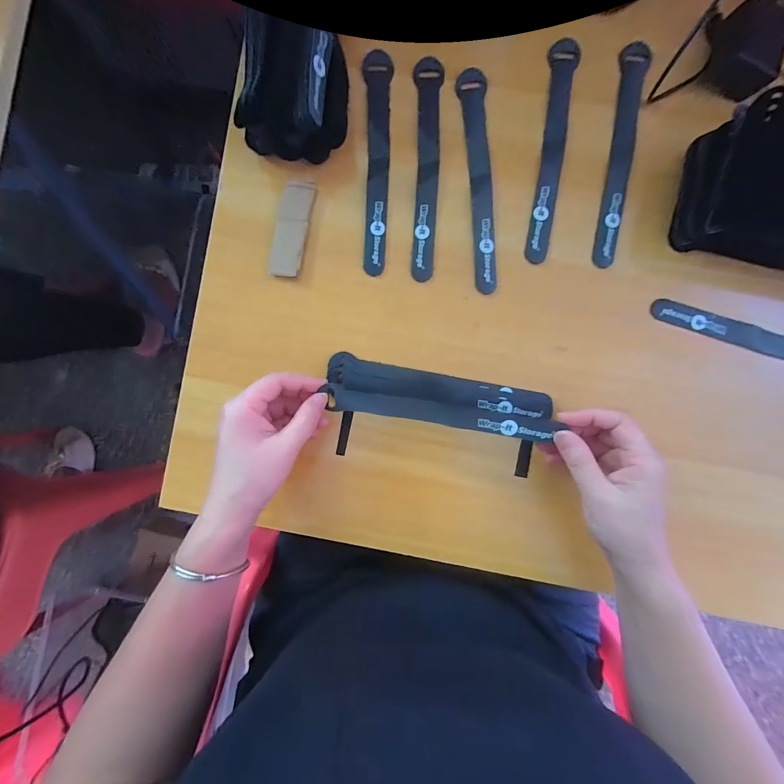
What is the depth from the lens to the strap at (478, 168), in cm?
32.5
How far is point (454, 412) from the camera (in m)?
0.281
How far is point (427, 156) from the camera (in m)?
0.325
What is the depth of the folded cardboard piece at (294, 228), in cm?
32.4
